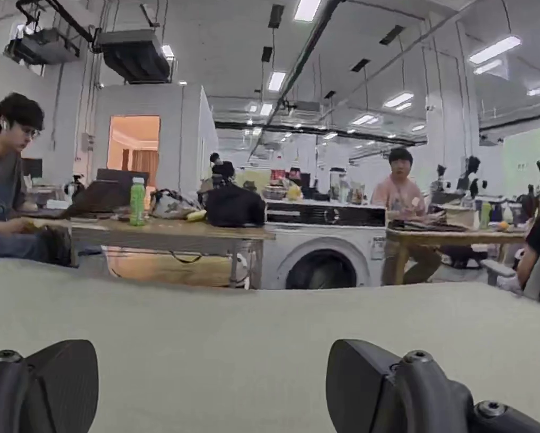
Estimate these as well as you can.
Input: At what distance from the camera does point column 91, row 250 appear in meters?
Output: approximately 1.81 m
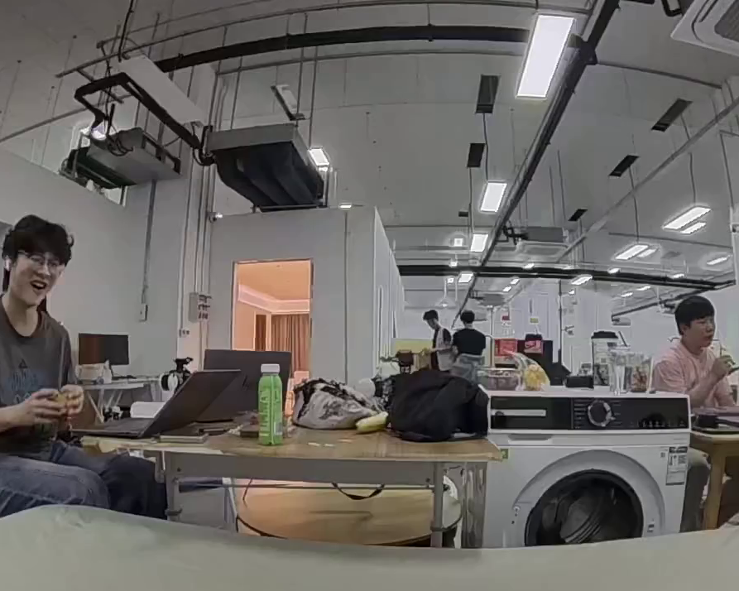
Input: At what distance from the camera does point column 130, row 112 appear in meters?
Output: approximately 5.04 m
